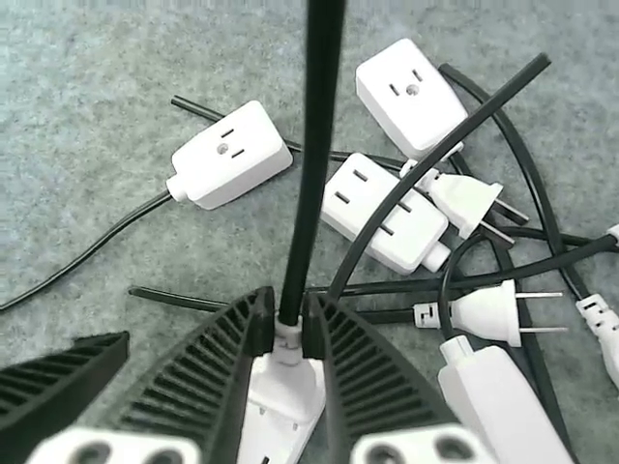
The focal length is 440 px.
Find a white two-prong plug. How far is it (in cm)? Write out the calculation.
Location: (465, 198)
Endpoints: (451, 224), (498, 183)
Span in the image = √((498 - 451)² + (224 - 183)²) = 62 px
Physical span ≈ 2.4 cm
Depth = focal length · physical span / span in the image = 440 · 2.4 / 62 = 17.0 cm
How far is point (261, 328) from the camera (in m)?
0.116
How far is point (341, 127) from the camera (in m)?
0.219
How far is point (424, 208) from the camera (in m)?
0.178
